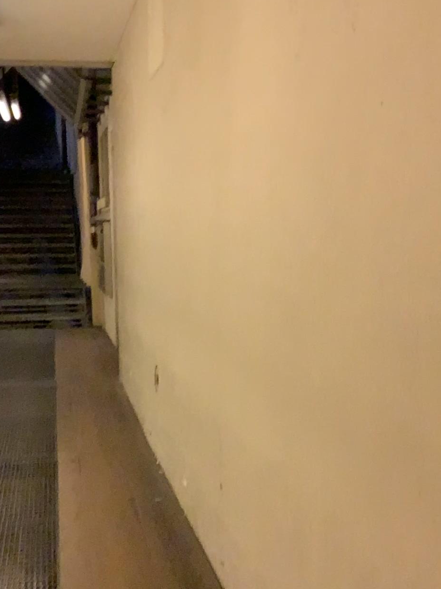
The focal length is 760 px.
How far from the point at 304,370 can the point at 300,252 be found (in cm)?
28

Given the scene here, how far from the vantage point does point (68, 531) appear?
3.32 metres

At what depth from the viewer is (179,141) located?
3323 mm

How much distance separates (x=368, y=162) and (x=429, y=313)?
1.17ft

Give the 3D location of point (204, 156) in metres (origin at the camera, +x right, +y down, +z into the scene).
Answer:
(-0.06, -0.51, 2.84)

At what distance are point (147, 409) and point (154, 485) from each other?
2.10 feet

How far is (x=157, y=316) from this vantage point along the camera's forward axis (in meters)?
3.87

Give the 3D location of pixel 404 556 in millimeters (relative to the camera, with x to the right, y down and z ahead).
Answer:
(322, 459, 1328)

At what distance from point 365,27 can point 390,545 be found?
96 cm

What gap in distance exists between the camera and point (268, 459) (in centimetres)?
208

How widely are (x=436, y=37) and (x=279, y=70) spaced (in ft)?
2.57

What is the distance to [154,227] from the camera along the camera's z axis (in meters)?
3.97

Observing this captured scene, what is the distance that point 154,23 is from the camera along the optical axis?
3.98m

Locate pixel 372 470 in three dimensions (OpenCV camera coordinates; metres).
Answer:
(0.29, 0.34, 1.45)

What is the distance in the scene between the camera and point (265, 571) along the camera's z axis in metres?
2.13

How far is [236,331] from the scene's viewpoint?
2.38m

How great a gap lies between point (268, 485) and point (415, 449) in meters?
0.85

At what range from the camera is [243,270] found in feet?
7.55
